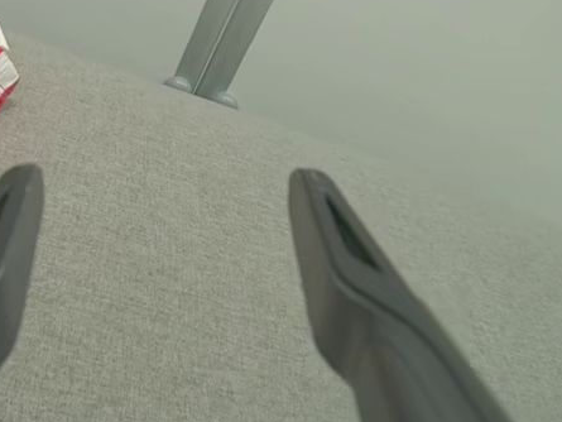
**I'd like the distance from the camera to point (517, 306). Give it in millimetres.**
roughly 424 mm

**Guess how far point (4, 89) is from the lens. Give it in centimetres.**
roughly 31.3 cm

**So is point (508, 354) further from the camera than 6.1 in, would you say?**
yes

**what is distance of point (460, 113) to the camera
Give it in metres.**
roughly 0.861 m

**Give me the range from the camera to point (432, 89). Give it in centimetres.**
roughly 83.3 cm

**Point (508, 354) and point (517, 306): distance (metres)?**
roughly 0.055 m

